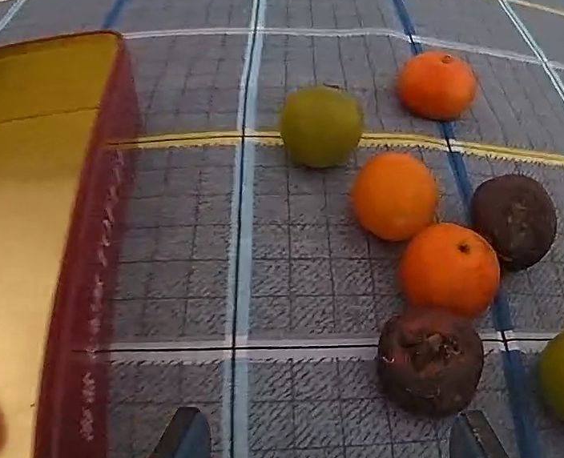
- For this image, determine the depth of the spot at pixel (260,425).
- The spot at pixel (260,425) sits about 15.2 cm away.
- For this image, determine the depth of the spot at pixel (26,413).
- The spot at pixel (26,413) sits about 15.1 cm away.
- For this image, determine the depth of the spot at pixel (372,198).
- The spot at pixel (372,198) sits about 18.1 cm away.
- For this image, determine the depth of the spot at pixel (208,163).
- The spot at pixel (208,163) sits about 22.5 cm away.
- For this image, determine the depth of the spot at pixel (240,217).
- The spot at pixel (240,217) sits about 20.5 cm away.
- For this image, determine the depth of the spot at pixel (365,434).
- The spot at pixel (365,434) sits about 15.0 cm away.
